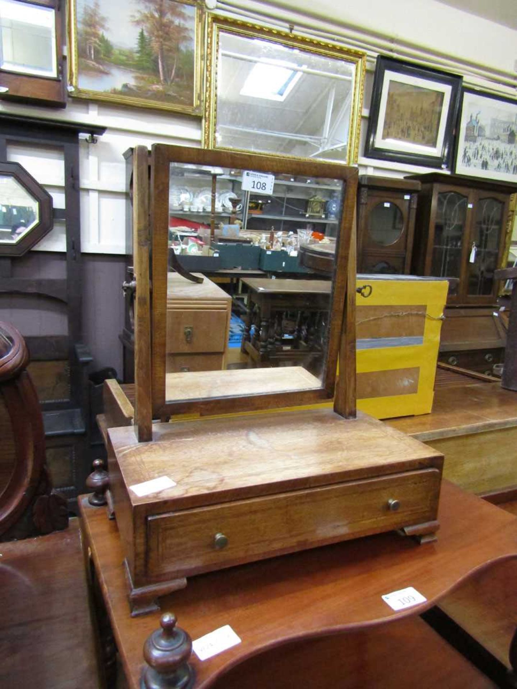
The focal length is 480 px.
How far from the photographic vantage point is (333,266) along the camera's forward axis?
3.29 feet

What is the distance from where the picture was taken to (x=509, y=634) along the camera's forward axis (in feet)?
4.23

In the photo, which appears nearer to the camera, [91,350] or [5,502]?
[5,502]

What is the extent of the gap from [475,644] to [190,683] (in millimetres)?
972

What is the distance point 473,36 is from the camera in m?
2.90

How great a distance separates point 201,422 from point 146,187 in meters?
0.46

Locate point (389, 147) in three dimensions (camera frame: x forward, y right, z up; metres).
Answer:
(2.72, 0.74, 1.11)

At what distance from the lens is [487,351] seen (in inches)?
107

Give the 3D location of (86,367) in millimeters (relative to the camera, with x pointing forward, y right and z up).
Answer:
(2035, -727, -96)

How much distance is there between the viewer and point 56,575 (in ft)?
3.39

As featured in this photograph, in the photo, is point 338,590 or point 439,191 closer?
point 338,590

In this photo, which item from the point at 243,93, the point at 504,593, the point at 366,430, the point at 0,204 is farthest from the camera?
the point at 243,93

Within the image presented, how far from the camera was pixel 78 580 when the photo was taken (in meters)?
1.03

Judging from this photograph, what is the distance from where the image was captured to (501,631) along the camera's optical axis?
130cm

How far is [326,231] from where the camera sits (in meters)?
1.01

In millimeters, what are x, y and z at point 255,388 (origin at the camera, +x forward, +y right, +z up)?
(1002, -7, -92)

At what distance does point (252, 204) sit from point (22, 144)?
4.31 ft

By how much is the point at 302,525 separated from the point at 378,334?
776mm

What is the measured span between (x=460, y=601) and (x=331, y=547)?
2.52 feet

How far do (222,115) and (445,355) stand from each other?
5.46ft

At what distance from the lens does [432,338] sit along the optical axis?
153 centimetres

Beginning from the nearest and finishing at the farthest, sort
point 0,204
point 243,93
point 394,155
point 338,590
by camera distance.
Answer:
1. point 338,590
2. point 0,204
3. point 243,93
4. point 394,155

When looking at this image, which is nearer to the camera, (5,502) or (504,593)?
(5,502)
